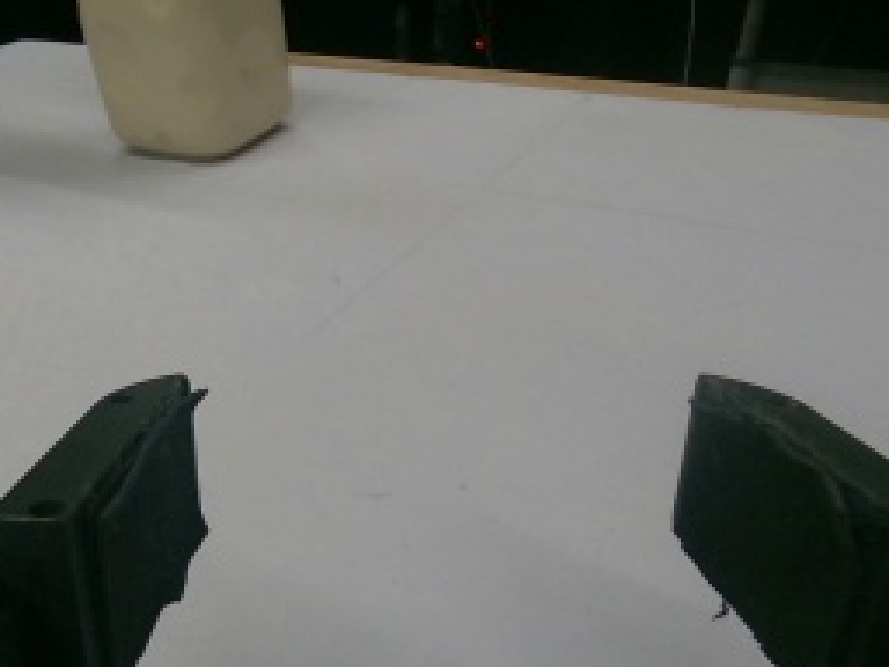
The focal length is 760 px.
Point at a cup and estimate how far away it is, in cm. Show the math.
Location: (185, 64)
Opposite edges: (95, 74), (289, 74)
Size in the image = 289 - 95 = 194 px
True size ≈ 9.7 cm
Distance from the camera = focal length × true size / size in the image = 760 × 9.7 / 194 = 38.0 cm
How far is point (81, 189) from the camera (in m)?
0.37
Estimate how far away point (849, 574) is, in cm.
7.1
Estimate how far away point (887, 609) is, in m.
0.07
